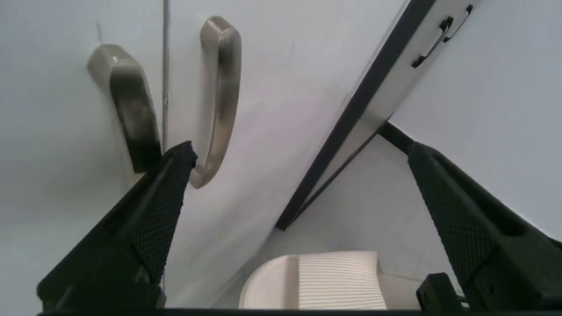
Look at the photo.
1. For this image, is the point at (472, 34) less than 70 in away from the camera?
yes
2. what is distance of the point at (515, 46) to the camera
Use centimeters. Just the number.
75.9
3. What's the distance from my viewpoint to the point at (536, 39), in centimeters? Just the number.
73.4
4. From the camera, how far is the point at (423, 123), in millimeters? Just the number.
999
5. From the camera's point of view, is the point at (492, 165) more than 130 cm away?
no
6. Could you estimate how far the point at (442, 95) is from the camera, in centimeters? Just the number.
92.2
